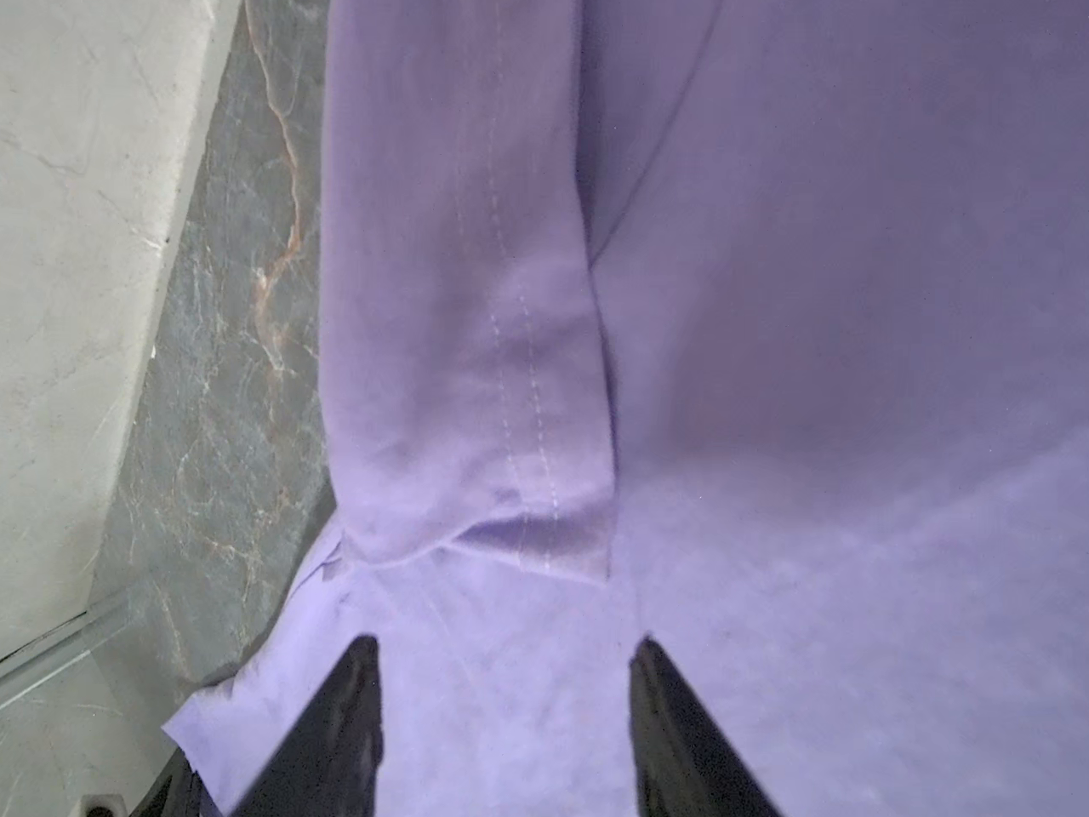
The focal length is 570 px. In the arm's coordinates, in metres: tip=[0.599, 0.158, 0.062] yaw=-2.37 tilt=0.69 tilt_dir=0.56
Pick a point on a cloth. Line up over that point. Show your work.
Cloth: at (957, 227)
Spot straight below the gripper: (618, 530)
Offset right in the image ~ 0.045 m
Offset up in the image ~ 0.066 m
Image right, in the arm's axes = (cos(yaw), sin(yaw)) = (cos(-2.37), sin(-2.37)) = (-0.717, -0.697)
Image up, in the arm's axes = (-sin(yaw), cos(yaw)) = (0.697, -0.717)
Move = offset right * image right + offset up * image up = 0.045 * (-0.717, -0.697) + 0.066 * (0.697, -0.717) = (0.014, -0.079) m
Target = tip + move = (0.599, 0.158) + (0.014, -0.079) = (0.613, 0.079) m
Distance to move = sqrt(0.014**2 + (-0.079)**2) = 0.080 m
Lined up already (within 0.02 m)? 0.080 >= 0.02, so no
